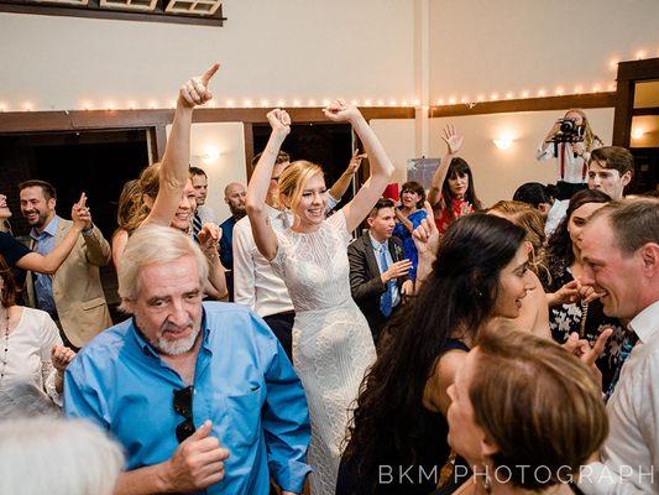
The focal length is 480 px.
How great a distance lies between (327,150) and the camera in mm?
7868

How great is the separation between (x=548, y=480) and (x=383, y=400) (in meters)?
0.54

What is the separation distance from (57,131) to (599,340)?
546cm

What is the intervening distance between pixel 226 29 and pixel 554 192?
14.1 feet

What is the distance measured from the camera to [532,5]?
6143mm

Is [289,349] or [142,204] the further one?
[289,349]

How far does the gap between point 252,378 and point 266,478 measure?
1.11ft

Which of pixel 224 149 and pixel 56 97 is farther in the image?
pixel 224 149

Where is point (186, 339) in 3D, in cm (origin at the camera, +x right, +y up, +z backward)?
(-42, -27, -140)

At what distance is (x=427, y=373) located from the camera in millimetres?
1334

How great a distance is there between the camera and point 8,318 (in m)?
2.04

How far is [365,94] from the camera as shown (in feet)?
23.1

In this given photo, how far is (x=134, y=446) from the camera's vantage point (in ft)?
4.37

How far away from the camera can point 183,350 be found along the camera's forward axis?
1398mm

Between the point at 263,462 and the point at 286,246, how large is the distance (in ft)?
3.58

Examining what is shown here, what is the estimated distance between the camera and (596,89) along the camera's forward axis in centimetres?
570

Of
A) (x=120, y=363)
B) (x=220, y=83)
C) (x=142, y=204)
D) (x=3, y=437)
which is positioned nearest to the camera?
(x=3, y=437)

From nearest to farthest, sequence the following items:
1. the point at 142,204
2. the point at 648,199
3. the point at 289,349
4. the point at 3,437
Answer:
1. the point at 3,437
2. the point at 648,199
3. the point at 142,204
4. the point at 289,349

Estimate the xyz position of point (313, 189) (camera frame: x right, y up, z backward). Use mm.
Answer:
(-82, 292, -2423)

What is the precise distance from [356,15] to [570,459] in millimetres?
7015

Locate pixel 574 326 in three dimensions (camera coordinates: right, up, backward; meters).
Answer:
(1.17, -0.37, -2.30)

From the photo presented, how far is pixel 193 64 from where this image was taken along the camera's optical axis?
5723 millimetres

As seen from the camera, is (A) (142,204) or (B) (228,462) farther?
(A) (142,204)
